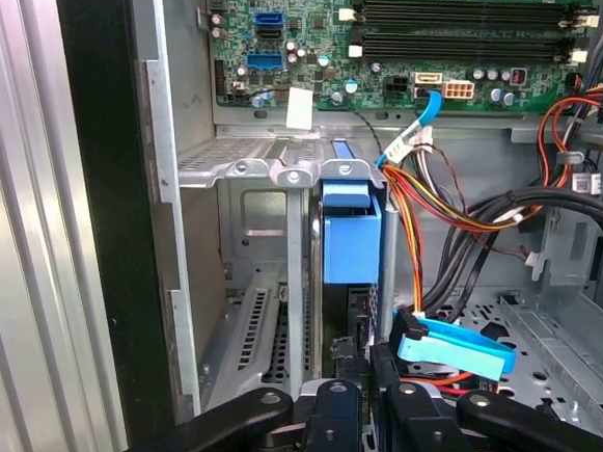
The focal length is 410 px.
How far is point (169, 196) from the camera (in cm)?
13.7
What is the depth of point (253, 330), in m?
0.26
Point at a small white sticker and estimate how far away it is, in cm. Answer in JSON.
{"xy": [301, 98], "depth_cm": 22.7}
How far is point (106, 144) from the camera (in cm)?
12.5
